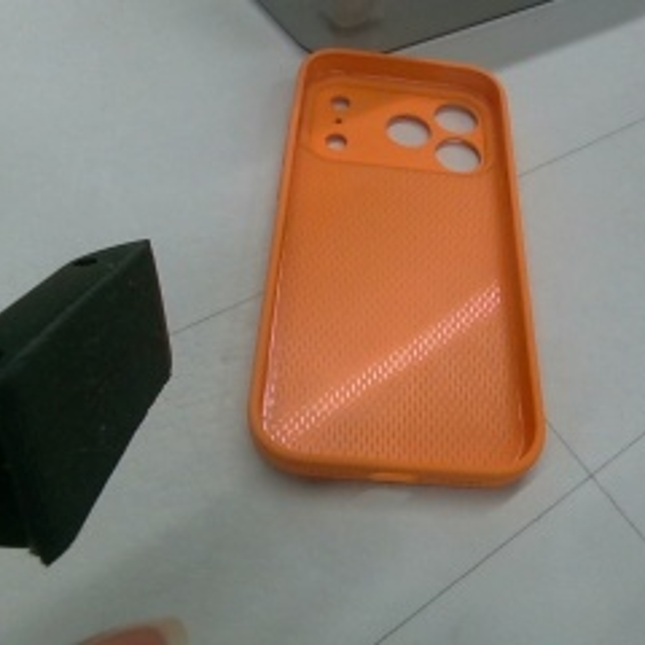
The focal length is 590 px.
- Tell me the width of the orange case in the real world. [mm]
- 76 mm
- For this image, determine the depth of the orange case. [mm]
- 159 mm
